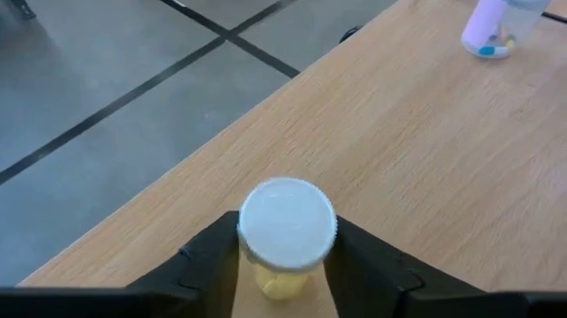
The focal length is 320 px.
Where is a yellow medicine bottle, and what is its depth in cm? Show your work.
Position in the image: (286, 239)
Endpoints: (241, 205), (320, 262)
Size in the image = √((320 − 241)² + (262 − 205)²) = 97 px
Real size ≈ 2.6 cm
Depth = focal length × real size / size in the image = 320 × 2.6 / 97 = 8.6 cm
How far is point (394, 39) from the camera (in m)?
0.225
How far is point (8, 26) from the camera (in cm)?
216.1
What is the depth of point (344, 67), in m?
0.212
